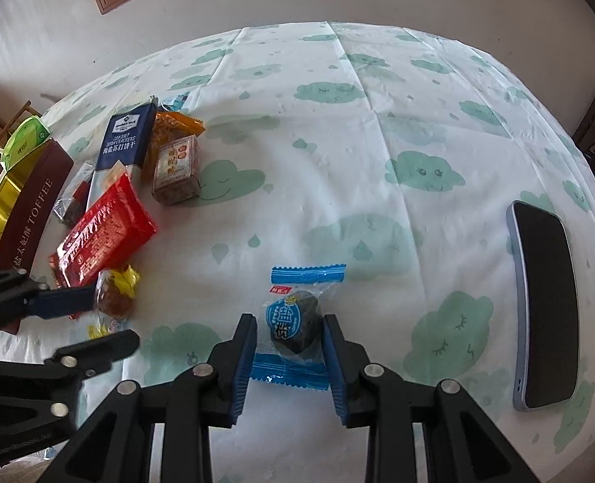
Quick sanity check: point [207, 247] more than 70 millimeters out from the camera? yes
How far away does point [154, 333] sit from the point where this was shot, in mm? 130 millimeters
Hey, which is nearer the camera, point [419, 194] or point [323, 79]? point [419, 194]
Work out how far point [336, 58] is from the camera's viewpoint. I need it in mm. 278 millimeters
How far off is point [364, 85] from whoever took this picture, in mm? 237 millimeters
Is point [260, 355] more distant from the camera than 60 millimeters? yes
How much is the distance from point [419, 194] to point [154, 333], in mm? 193 millimeters
